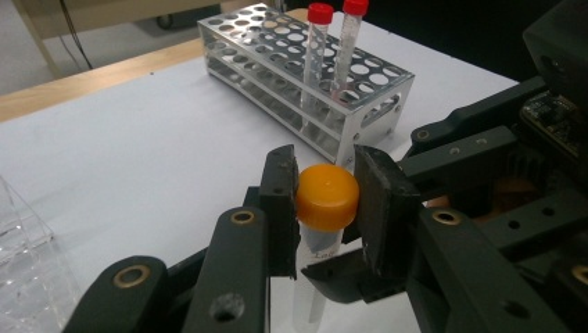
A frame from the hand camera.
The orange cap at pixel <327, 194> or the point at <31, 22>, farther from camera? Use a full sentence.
Of the orange cap at pixel <327, 194> and the point at <31, 22>, the camera is farther from the point at <31, 22>.
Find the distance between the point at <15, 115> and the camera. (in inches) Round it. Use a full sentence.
The camera is separated from the point at <15, 115> by 14 inches.
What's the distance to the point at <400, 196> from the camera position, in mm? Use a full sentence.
The range from the camera to the point at <400, 196> is 73 millimeters.
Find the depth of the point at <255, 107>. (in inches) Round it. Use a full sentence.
The distance between the lens and the point at <255, 107> is 14 inches.
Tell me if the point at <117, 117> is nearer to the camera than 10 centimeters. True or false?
false
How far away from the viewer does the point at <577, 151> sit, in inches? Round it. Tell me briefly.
The depth of the point at <577, 151> is 4 inches.
